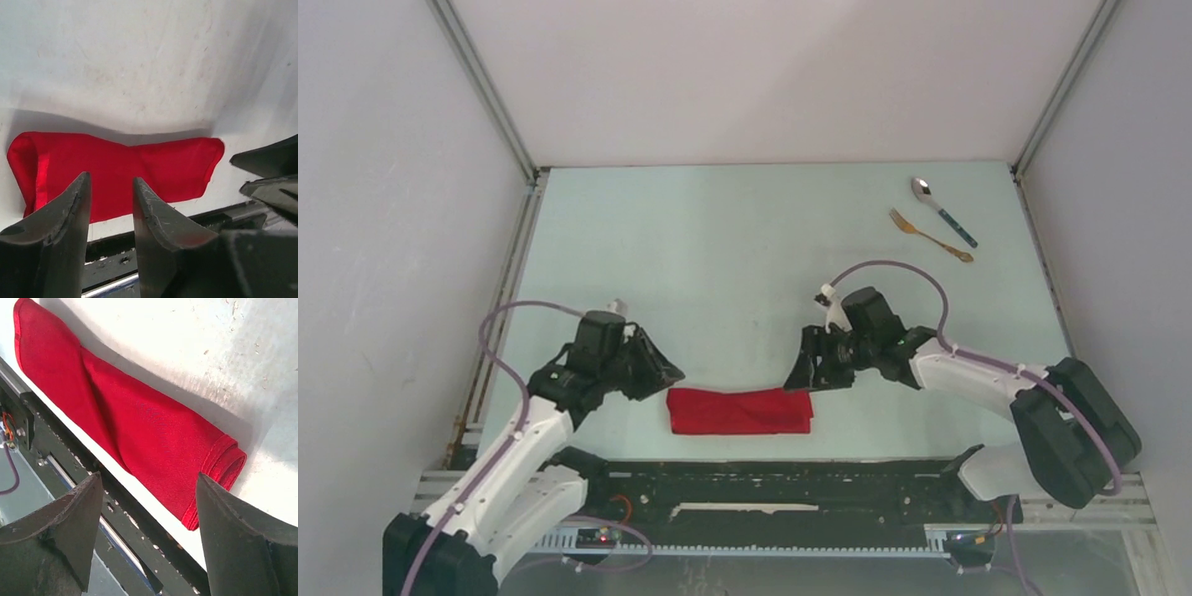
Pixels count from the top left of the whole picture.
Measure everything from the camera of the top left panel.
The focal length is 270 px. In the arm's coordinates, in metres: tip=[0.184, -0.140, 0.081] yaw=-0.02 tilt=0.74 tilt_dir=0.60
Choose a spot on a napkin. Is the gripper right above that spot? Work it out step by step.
Napkin: at (122, 164)
Going straight down, the gripper lands at: (65, 147)
Gap right in the image ≈ 0.056 m
Gap up in the image ≈ -0.036 m
Image right, in the arm's axes = (cos(yaw), sin(yaw)) = (cos(-0.02), sin(-0.02)) = (1.000, -0.020)
Image up, in the arm's axes = (-sin(yaw), cos(yaw)) = (0.020, 1.000)
Move = gap right · image right + gap up · image up = 0.056 · (1.000, -0.020) + (-0.036) · (0.020, 1.000) = (0.055, -0.037) m
New position = tip + move = (0.184, -0.140) + (0.055, -0.037) = (0.239, -0.177) m
Length of the move = √(0.055² + (-0.037)²) = 0.066 m
Lined up (within 0.02 m)? 0.066 ≥ 0.02, so no
